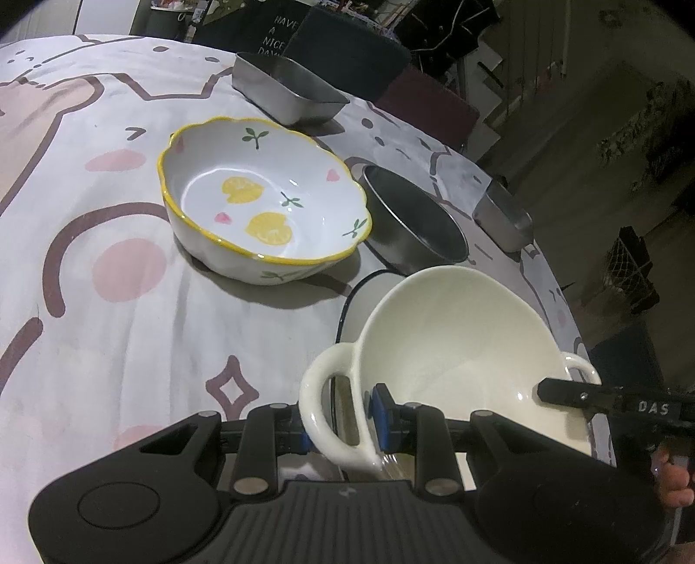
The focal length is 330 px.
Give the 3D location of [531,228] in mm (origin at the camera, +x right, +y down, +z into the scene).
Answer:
(336, -160, 498)

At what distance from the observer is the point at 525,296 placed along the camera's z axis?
419mm

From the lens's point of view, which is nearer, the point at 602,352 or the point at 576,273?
the point at 602,352

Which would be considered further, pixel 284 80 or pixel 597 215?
pixel 597 215

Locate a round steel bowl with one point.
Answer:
(413, 226)

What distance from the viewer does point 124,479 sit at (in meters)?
0.053

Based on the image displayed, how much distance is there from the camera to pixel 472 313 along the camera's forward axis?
189 mm

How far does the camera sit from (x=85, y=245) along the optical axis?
0.154m

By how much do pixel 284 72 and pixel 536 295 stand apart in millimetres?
509

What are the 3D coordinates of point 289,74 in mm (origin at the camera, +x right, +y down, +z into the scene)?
(-79, -347, 361)

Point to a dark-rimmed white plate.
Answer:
[361,295]

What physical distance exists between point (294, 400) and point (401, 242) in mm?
157

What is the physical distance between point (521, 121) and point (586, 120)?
64.9cm

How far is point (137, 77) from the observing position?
0.822 ft

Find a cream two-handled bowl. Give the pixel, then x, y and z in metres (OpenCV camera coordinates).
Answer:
(456, 347), at (0.070, 0.019, 0.192)

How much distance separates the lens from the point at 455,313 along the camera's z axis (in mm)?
185

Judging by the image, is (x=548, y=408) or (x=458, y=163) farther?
(x=458, y=163)

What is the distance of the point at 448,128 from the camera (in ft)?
6.031

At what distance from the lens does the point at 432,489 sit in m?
0.060

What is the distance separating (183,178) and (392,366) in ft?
0.648
